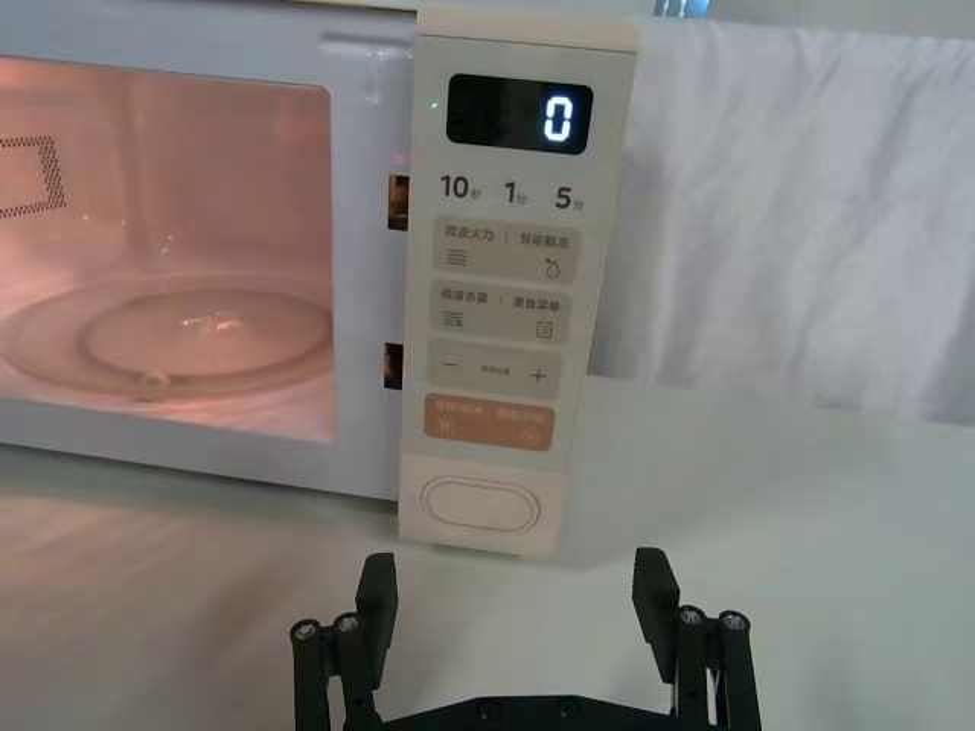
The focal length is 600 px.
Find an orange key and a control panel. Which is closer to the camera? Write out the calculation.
Orange key: at (480, 425), depth ≈ 27.4 cm
Control panel: at (511, 274), depth ≈ 24.4 cm
Depths: 24.4 < 27.4
Closer to the camera: control panel
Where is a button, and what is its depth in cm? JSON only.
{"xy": [480, 504], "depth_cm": 29.2}
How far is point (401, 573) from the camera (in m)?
0.302
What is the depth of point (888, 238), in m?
0.543
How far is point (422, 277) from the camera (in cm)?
24.9
